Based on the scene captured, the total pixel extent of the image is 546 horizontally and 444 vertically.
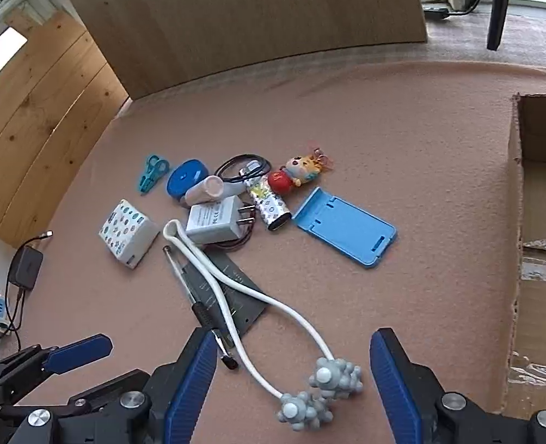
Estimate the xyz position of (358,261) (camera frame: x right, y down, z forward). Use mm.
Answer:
(60, 27, 232)

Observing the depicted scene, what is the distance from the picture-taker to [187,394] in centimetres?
8.3

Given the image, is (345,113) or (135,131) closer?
(345,113)

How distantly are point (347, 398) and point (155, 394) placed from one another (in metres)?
0.150

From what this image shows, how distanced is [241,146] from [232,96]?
0.114 metres

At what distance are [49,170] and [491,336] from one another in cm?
68.6

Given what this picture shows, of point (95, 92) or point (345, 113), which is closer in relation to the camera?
point (345, 113)

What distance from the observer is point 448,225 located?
0.712 feet

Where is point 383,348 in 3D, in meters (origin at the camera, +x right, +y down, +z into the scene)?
(0.036, 0.041, 0.099)

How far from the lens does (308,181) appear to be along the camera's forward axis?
29.4 centimetres

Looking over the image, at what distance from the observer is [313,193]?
0.274 metres

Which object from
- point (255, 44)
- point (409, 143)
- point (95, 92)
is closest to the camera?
point (409, 143)

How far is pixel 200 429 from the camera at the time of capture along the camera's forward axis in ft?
0.718

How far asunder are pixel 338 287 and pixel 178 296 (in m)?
0.149

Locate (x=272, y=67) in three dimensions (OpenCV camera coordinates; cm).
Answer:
(-0.3, -21.6, 43.6)

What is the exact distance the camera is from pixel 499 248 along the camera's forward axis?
19.2 centimetres

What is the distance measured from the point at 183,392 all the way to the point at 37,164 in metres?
0.620

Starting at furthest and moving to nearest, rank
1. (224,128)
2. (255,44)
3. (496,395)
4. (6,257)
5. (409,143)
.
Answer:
(6,257) → (255,44) → (224,128) → (409,143) → (496,395)

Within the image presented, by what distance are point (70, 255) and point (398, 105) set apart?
1.531 feet

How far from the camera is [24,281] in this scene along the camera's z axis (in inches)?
17.29

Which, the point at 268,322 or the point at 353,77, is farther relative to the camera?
the point at 353,77

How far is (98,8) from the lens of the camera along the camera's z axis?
454mm

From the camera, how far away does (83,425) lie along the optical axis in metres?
0.066
